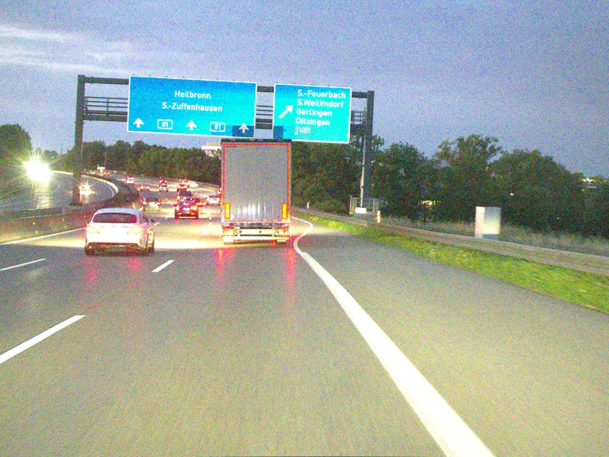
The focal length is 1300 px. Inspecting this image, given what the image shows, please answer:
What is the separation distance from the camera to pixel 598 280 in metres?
22.6

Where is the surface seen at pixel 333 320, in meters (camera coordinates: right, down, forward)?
(0.39, 1.23, 17.62)

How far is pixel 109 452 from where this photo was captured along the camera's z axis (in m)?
8.07

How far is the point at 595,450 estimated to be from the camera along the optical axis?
329 inches

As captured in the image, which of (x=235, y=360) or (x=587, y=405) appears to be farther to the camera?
(x=235, y=360)

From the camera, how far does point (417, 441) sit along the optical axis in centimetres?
853

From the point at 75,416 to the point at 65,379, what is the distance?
6.65ft

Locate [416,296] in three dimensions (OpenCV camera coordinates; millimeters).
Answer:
(1935, 1163, 22524)

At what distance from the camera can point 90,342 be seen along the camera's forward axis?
48.1 ft

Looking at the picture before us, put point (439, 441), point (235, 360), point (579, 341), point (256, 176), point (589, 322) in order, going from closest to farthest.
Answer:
point (439, 441), point (235, 360), point (579, 341), point (589, 322), point (256, 176)

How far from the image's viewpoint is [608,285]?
21599 millimetres

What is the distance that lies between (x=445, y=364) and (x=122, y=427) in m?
4.57

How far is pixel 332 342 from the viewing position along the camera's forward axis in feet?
48.7

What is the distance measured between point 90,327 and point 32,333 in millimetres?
1005

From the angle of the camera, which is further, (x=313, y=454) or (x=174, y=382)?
(x=174, y=382)

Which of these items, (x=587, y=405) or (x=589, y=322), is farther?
(x=589, y=322)

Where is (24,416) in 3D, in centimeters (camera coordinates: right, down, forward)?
(-207, 138, 964)

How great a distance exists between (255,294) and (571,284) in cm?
548

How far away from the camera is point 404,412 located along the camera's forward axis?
9.72 meters

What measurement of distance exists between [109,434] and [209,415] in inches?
43.4

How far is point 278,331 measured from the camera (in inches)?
631

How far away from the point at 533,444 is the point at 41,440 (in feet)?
10.5

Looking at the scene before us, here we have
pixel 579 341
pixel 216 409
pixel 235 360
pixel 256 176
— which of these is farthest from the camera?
pixel 256 176
